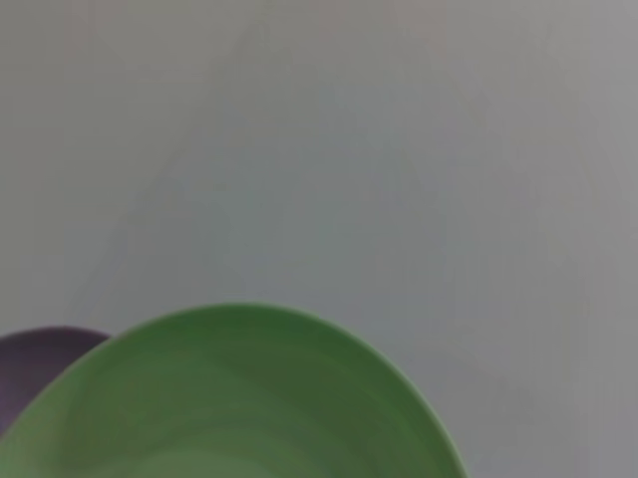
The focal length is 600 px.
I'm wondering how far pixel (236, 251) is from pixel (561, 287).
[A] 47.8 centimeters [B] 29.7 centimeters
[B]
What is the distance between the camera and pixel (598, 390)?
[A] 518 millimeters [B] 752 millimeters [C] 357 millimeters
[A]
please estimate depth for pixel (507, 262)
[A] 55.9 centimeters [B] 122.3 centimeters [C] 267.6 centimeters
[A]
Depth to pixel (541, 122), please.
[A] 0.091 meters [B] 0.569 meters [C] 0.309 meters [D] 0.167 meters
[B]
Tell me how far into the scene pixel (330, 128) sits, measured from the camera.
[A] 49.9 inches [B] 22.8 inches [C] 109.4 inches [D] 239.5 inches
[B]
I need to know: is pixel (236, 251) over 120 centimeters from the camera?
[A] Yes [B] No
[B]
